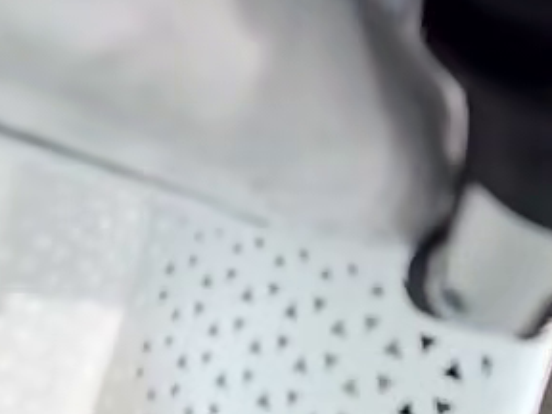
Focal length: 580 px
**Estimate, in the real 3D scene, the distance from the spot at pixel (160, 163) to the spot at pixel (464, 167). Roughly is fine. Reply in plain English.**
Looks like 4 centimeters.

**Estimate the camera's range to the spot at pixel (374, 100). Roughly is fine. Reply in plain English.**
It's 7 centimeters away.

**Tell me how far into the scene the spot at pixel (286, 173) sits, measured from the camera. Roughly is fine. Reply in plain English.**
Maybe 8 centimeters.

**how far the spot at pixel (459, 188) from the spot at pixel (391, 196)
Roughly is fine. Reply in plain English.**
About 1 centimeter.

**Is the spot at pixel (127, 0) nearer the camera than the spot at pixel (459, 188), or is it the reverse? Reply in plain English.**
The spot at pixel (127, 0) sits closer.

